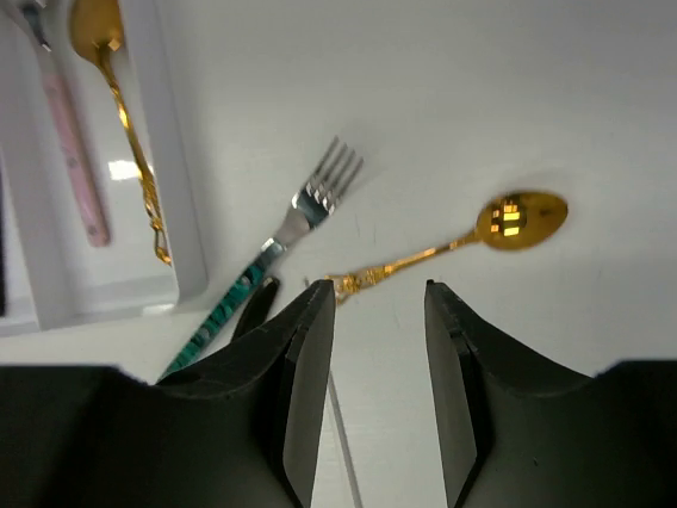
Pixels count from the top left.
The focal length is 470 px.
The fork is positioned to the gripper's left.
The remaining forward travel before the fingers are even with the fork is 126 millimetres.
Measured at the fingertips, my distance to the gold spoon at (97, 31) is 269 millimetres.
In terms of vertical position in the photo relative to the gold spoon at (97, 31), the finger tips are further down.
